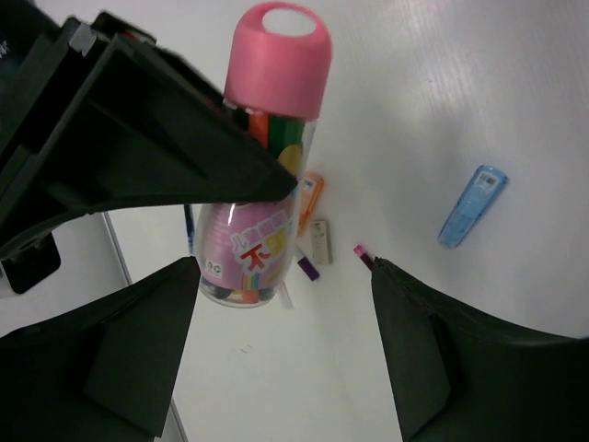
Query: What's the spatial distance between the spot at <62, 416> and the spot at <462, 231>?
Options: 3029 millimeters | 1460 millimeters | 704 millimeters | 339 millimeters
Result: 339 millimeters
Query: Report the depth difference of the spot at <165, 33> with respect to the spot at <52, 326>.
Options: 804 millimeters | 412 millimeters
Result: 412 millimeters
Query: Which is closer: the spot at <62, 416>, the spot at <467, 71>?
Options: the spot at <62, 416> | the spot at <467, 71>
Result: the spot at <62, 416>
